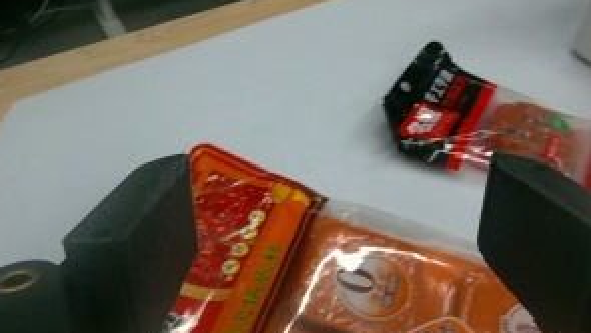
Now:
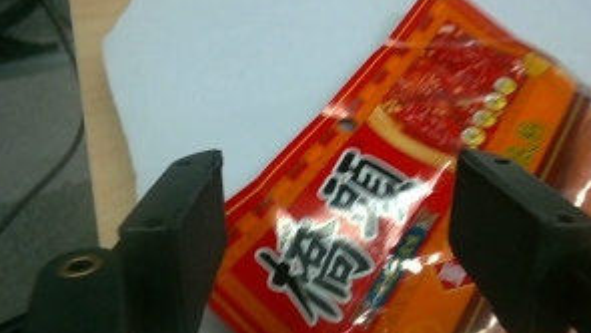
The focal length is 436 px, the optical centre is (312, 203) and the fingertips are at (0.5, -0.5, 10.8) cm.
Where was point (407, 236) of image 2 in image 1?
out of view
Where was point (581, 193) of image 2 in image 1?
[302, 298]
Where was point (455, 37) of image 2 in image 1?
[221, 181]
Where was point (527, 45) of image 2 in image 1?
[278, 174]
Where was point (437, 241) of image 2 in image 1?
out of view
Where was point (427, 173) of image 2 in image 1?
[195, 307]
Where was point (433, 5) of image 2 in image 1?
[199, 160]
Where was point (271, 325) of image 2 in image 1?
out of view
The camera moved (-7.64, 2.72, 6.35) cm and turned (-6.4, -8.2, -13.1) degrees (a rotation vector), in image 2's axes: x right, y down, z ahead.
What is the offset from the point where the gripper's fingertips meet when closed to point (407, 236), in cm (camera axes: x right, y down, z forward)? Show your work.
Match in image 1: out of view, so can't triangulate
Depth ~ 14.6 cm
Right of the camera = (x - centre x) * depth / focal length = (407 - 312) * 14.6 / 436 = 3.2 cm
Down from the camera = (y - centre y) * depth / focal length = (236 - 203) * 14.6 / 436 = 1.1 cm
From the fingertips = (right, down, depth) - fingertips = (3.2, 1.1, 14.6) - (0.5, -0.5, 10.8) = (2.7, 1.6, 3.8) cm
Would the fingertips close on that exact spot? no
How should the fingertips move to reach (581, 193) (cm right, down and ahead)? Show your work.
Match in image 1: (302, 298)
Lens distortion: small
Without the rotation = (302, 298) rotated by (6.4, 8.2, 13.1) degrees = (348, 251)
Disparity in x = 348 - 581 = -233 px
Pixels from centre = 348 - 312 = 36 px
Depth = (focal length * move right - pixels from centre * move ahead) / disparity = (436 * (-7.64) - 36 * 6.35) / (-233) = (-3331.04 - 228.6) / (-233) = -3559.64 / (-233) = 15.3 cm
Right of the camera = (x - centre x) * depth / focal length = (581 - 312) * 15.3 / 436 = 9.4 cm
Down from the camera = (y - centre y) * depth / focal length = (193 - 203) * 15.3 / 436 = -0.4 cm
From the fingertips = (right, down, depth) - fingertips = (9.4, -0.4, 15.3) - (0.5, -0.5, 10.8) = (8.9, 0.1, 4.5) cm
Would the fingertips close on that exact spot? no
